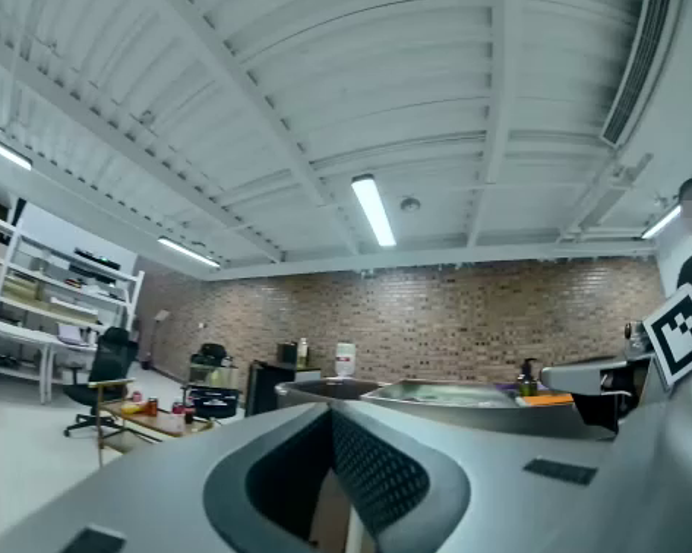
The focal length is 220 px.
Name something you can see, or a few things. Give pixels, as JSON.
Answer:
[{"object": "trolley", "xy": [149, 417]}, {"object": "counter", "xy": [451, 394]}]

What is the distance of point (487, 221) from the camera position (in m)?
3.433

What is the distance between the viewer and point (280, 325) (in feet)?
18.494

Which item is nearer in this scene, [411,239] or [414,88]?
[414,88]

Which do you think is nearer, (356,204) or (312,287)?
(356,204)

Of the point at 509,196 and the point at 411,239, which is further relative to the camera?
the point at 411,239

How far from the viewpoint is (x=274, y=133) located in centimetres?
208.0

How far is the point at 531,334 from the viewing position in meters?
2.931

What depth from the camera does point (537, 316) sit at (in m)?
2.961

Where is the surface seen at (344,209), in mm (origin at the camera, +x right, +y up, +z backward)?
(-21, 1148, -3700)

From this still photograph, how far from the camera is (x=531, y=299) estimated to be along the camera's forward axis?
10.123 feet

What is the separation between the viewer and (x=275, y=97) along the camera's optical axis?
189.8 centimetres

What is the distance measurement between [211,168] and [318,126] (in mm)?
1848

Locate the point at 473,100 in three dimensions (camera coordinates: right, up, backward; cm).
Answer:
(129.5, 179.3, -172.7)

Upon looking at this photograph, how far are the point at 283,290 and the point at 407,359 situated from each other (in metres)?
3.779

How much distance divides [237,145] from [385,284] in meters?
3.577

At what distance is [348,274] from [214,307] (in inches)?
208.88

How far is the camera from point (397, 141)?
7.763 feet
